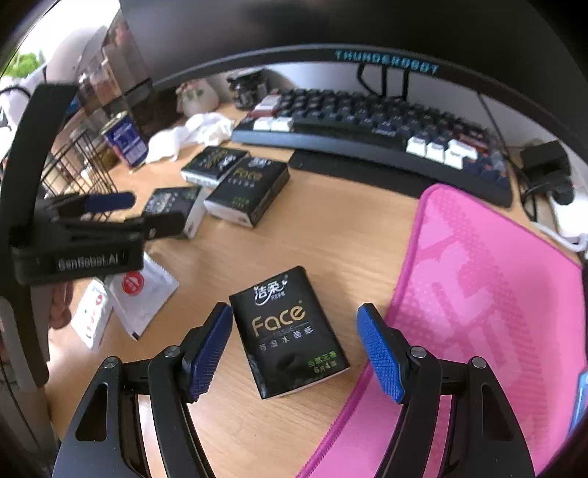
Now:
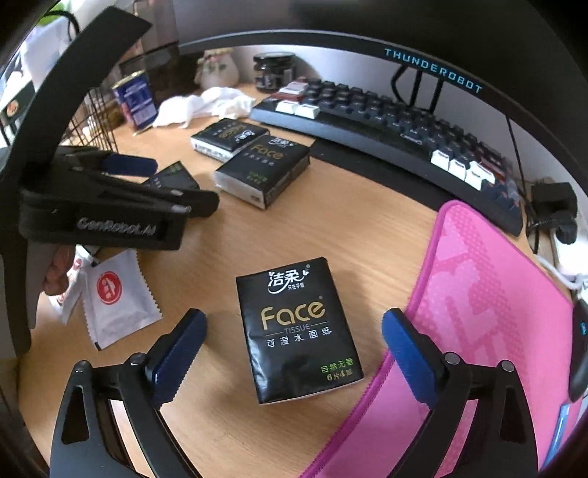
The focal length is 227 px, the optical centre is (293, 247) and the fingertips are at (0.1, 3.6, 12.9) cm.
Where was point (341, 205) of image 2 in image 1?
[323, 211]
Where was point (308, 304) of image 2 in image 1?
[290, 309]
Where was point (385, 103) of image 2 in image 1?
[356, 100]
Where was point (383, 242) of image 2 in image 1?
[367, 239]
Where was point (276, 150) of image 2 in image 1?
[255, 171]
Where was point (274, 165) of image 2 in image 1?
[254, 186]
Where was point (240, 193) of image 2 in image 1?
[229, 217]
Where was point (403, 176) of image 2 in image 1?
[381, 170]
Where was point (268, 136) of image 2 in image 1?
[248, 158]
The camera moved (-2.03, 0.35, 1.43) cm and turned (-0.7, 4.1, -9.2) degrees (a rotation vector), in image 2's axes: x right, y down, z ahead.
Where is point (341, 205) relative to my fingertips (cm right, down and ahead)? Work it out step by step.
Same point in image 1: (323, 211)
Lens distortion: small
Corrected for the turn = (323, 211) rotated by (0.7, -4.1, 9.2) degrees = (312, 212)
Disparity in x = 312 - 341 = -29 px
Pixels from centre = 312 - 293 = 19 px
Depth = (focal length × move right - pixels from centre × move ahead) / disparity = (227 × (-2.03) - 19 × 1.43) / (-29) = (-460.81 - 27.17) / (-29) = -487.98 / (-29) = 16.8 cm
Right of the camera ≈ 3.7 cm
Down from the camera ≈ -3.2 cm
Offset = (right, down, depth) - fingertips = (3.7, -3.2, 16.8) - (0.1, 3.6, 12.9) = (3.6, -6.8, 3.9) cm
If I closed now, would that point be between the fingertips? no
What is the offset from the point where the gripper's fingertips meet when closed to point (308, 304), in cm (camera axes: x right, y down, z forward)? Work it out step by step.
Same point in image 1: (290, 309)
Lens distortion: small
Corrected for the turn = (290, 309) rotated by (0.7, -4.1, 9.2) degrees = (264, 304)
Disparity in x = 264 - 308 = -44 px
Pixels from centre = 264 - 293 = -29 px
Depth = (focal length × move right - pixels from centre × move ahead) / disparity = (227 × (-2.03) - (-29) × 1.43) / (-44) = (-460.81 - (-41.47)) / (-44) = -419.34 / (-44) = 9.5 cm
Right of the camera = (x - centre x) × depth / focal length = (308 - 293) × 9.5 / 227 = 0.6 cm
Down from the camera = (y - centre y) × depth / focal length = (304 - 247) × 9.5 / 227 = 2.4 cm
Offset = (right, down, depth) - fingertips = (0.6, 2.4, 9.5) - (0.1, 3.6, 12.9) = (0.5, -1.2, -3.4) cm
If I closed now, would that point be between the fingertips? no
